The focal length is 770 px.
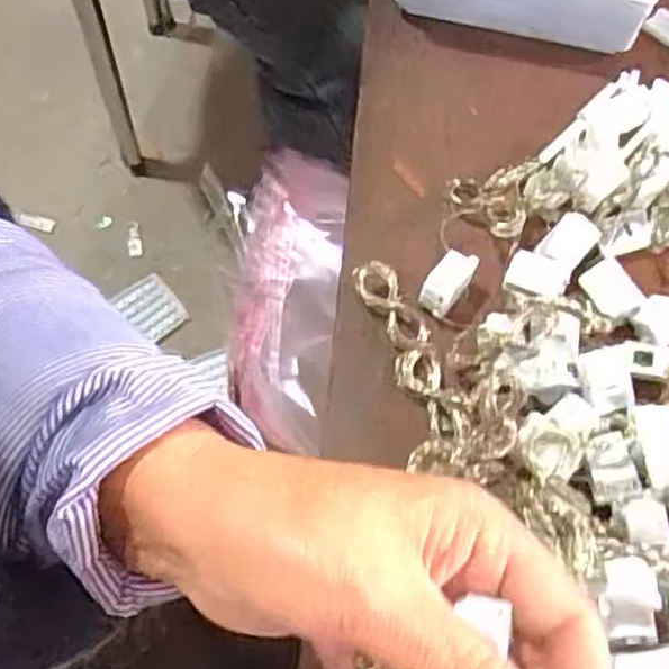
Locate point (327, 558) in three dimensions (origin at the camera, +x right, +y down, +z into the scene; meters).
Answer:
(-0.001, 0.061, 0.212)

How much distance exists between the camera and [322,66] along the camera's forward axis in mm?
717

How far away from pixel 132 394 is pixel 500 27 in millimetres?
294

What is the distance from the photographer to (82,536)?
0.24 m

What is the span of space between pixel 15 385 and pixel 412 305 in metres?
0.17

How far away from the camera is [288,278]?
83.4cm

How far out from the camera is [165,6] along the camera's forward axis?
1.38m

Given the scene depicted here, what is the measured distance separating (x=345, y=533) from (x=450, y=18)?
313 mm

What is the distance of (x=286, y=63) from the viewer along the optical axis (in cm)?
74.1

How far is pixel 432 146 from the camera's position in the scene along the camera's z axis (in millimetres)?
400

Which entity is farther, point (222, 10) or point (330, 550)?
point (222, 10)

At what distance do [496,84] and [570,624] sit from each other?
0.963 feet

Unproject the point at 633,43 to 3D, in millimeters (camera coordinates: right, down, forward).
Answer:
(166, -161, 417)

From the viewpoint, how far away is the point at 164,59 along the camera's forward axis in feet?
4.78

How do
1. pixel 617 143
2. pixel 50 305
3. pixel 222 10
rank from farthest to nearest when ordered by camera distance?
1. pixel 222 10
2. pixel 617 143
3. pixel 50 305

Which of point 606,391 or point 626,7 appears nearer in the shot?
point 606,391

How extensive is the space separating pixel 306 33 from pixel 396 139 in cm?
37.0

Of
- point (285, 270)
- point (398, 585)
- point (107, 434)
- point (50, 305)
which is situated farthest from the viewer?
point (285, 270)

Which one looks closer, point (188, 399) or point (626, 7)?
point (188, 399)

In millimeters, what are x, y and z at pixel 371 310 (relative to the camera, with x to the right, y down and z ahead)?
(18, -11, 350)

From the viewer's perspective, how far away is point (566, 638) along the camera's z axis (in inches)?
8.58

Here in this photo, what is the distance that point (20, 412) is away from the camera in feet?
0.87

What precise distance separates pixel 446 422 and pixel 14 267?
0.18m
